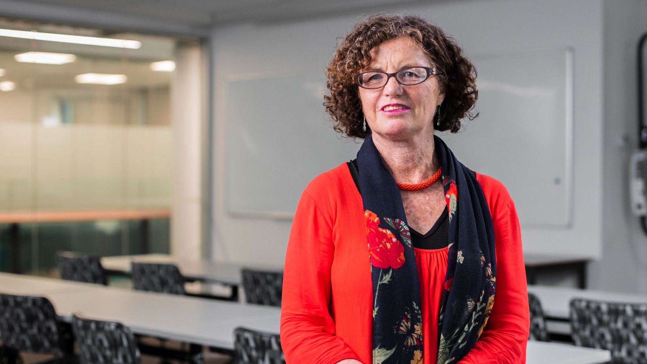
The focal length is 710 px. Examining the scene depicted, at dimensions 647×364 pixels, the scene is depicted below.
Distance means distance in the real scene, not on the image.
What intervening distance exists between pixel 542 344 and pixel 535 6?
405cm

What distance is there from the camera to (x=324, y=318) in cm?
130

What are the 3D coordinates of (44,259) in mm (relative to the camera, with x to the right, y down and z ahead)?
(-2933, 818, 7426)

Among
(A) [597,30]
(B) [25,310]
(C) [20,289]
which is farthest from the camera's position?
(A) [597,30]

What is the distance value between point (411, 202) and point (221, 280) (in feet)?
12.8

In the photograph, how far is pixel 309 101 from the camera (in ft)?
25.0

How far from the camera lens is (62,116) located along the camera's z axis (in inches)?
297

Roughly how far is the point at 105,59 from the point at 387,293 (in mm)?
7257

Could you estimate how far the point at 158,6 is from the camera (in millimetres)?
7473

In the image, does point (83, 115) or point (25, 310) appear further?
point (83, 115)

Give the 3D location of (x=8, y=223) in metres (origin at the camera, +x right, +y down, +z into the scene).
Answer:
(-3.21, 0.42, 7.21)

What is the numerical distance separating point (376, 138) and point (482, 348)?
0.45 metres

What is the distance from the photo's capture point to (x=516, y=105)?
6102 millimetres

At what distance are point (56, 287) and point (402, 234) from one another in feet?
12.8

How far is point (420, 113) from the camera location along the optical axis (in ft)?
4.40

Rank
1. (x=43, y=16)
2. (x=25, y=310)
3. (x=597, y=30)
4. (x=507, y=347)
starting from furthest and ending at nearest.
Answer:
(x=43, y=16)
(x=597, y=30)
(x=25, y=310)
(x=507, y=347)

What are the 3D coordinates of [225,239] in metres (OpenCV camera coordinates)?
(-1.16, 0.68, 8.41)

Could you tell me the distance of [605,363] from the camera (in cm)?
334

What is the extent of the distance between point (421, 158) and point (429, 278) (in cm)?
25

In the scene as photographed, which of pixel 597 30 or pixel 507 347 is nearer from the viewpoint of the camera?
pixel 507 347

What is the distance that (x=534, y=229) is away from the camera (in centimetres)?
605

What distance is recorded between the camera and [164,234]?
8453 mm
